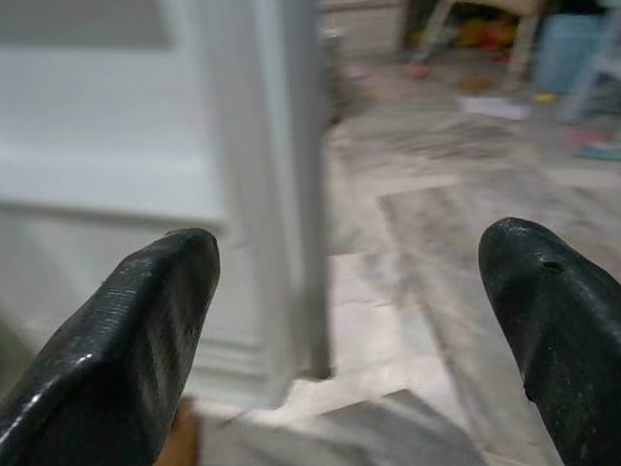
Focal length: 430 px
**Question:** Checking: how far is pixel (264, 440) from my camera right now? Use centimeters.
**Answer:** Around 84.4 centimetres.

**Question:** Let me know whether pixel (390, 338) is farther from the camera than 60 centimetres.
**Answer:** Yes.

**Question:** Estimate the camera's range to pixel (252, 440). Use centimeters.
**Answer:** Around 84.5 centimetres.

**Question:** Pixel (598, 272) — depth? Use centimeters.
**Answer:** Around 7.1 centimetres.

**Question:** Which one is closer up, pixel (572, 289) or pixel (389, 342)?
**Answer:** Pixel (572, 289).

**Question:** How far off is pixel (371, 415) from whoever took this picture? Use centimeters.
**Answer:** Around 86.2 centimetres.

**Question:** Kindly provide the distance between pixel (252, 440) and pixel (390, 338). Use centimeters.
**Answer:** Around 36.3 centimetres.

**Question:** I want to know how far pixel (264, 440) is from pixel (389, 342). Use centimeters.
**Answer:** Around 33.5 centimetres.

